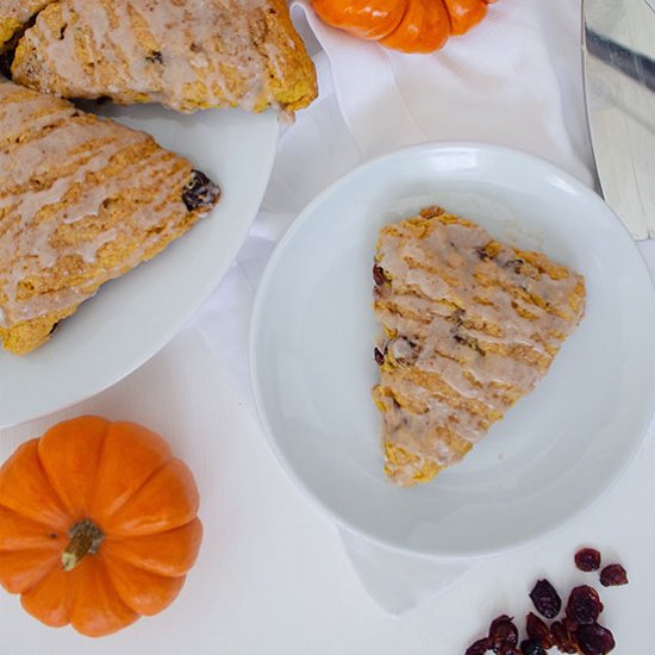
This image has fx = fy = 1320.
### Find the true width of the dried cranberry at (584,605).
Maybe 1.5 cm.

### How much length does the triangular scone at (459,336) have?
9.6 cm end to end.

